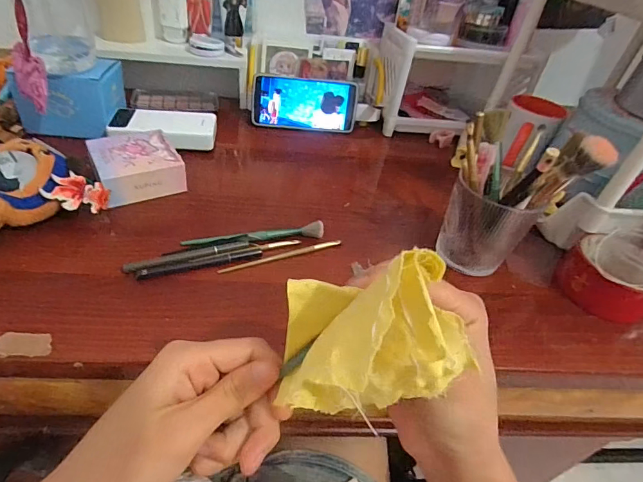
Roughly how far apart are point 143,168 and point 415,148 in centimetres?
45.0

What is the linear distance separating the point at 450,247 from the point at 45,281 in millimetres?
410

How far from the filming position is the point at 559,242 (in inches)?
19.99

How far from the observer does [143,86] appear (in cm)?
64.6

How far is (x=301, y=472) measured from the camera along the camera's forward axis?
0.49 metres

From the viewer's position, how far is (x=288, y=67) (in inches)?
27.96

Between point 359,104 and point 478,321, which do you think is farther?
point 359,104

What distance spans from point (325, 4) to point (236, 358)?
0.66 metres

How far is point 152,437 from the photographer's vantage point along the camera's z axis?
176 millimetres

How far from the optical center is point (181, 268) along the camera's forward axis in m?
0.39

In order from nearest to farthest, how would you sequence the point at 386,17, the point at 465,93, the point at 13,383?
1. the point at 13,383
2. the point at 386,17
3. the point at 465,93

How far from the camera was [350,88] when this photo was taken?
2.096ft

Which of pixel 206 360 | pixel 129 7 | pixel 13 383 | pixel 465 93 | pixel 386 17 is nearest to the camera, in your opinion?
pixel 206 360

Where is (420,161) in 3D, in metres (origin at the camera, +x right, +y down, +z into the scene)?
(0.168, -0.136, 0.699)

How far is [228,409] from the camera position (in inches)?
7.59

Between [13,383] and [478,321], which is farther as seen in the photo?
[13,383]

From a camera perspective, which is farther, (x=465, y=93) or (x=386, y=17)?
(x=465, y=93)

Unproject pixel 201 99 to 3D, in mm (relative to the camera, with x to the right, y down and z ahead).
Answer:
(-207, -243, 671)

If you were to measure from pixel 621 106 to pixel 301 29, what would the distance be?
1.588 ft

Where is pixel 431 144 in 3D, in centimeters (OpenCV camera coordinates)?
(18.3, -16.2, 68.6)

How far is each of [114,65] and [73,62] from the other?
0.05 m

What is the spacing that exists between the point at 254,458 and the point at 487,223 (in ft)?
1.08

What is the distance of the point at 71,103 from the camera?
0.50 metres
